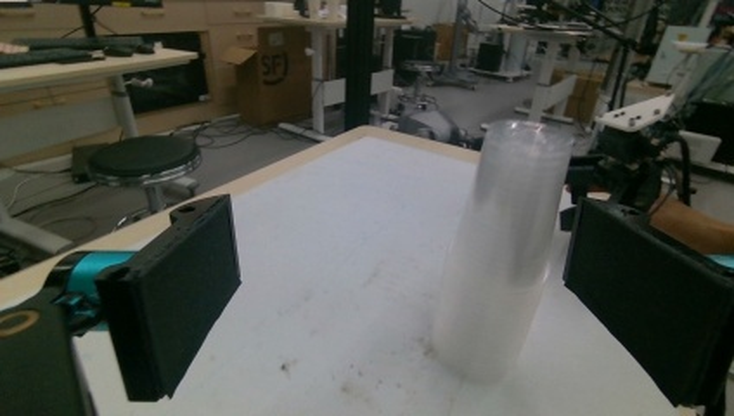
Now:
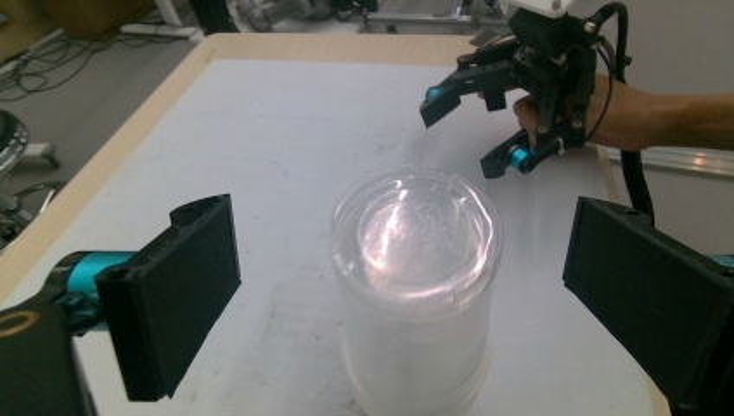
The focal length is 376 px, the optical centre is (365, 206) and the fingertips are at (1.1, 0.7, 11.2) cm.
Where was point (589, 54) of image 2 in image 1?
[656, 166]
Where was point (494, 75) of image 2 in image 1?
[581, 173]
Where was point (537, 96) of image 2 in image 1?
[611, 189]
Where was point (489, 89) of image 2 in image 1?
[576, 184]
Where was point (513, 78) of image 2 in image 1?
[596, 177]
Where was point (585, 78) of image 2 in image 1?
[651, 181]
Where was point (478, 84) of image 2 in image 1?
[569, 177]
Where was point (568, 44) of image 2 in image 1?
[641, 158]
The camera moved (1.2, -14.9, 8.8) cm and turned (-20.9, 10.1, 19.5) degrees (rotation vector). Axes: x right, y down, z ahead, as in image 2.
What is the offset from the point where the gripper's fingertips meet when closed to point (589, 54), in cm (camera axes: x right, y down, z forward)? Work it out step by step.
Same point in image 1: (656, 166)
Lens distortion: small
Without the rotation = (656, 166) rotated by (20.9, -10.1, -19.5) degrees = (544, -63)
Parallax in y = -63 - 54 = -117 px
Pixels from centre = -63 - 206 = -269 px
Depth = (focal length × move down - pixels from centre × move ahead) / parallax = (376 × (-14.9) - (-269) × 8.8) / (-117) = (-5602.4 - (-2367.2)) / (-117) = -3235.2 / (-117) = 27.7 cm
Right of the camera ≈ 16.7 cm
Down from the camera ≈ -11.3 cm
From the fingertips = (right, down, depth) - fingertips = (16.7, -11.3, 27.7) - (1.1, 0.7, 11.2) = (15.6, -12.0, 16.5) cm
Is that point where the fingertips would close? no
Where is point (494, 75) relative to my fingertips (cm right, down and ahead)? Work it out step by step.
Same point in image 1: (581, 173)
Lens distortion: small
Without the rotation = (581, 173) rotated by (20.9, -10.1, -19.5) degrees = (475, -32)
Parallax in y = -32 - 75 = -107 px
Pixels from centre = -32 - 206 = -238 px
Depth = (focal length × move down - pixels from centre × move ahead) / parallax = (376 × (-14.9) - (-238) × 8.8) / (-107) = (-5602.4 - (-2094.4)) / (-107) = -3508 / (-107) = 32.8 cm
Right of the camera = (x - centre x) × depth / focal length = (494 - 365) × 32.8 / 376 = 11.3 cm
Down from the camera = (y - centre y) × depth / focal length = (75 - 206) × 32.8 / 376 = -11.4 cm
From the fingertips = (right, down, depth) - fingertips = (11.3, -11.4, 32.8) - (1.1, 0.7, 11.2) = (10.2, -12.1, 21.6) cm
Is that point where the fingertips would close? no
